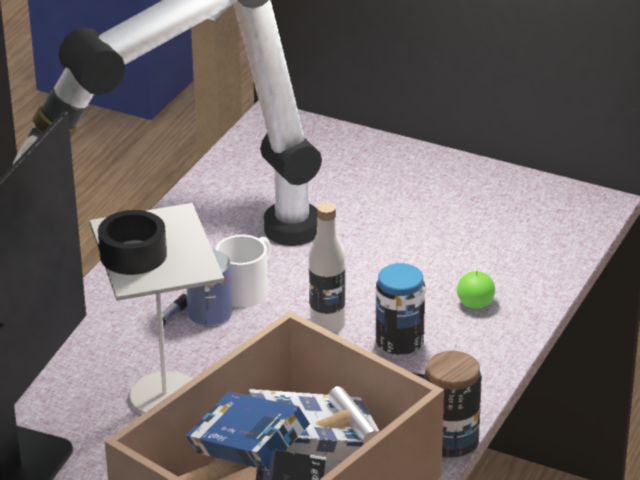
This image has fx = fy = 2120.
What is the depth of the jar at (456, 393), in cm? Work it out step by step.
Real size: about 16.1 cm
Opposite edges: (447, 351), (470, 452)
Size in pixels = sqrt((470 - 447)^2 + (452 - 351)^2) = 104 px
Distance from the camera = focal length * real size / size in pixels = 2120 * 16.1 / 104 = 328.2 cm
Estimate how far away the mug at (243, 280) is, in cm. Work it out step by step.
Real size: about 12.1 cm
Opposite edges: (243, 235), (243, 306)
Size in pixels = 306 - 235 = 71 px
Distance from the camera = focal length * real size / size in pixels = 2120 * 12.1 / 71 = 361.3 cm
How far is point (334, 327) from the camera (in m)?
3.485
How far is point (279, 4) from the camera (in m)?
3.948
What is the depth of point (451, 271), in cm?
362.6
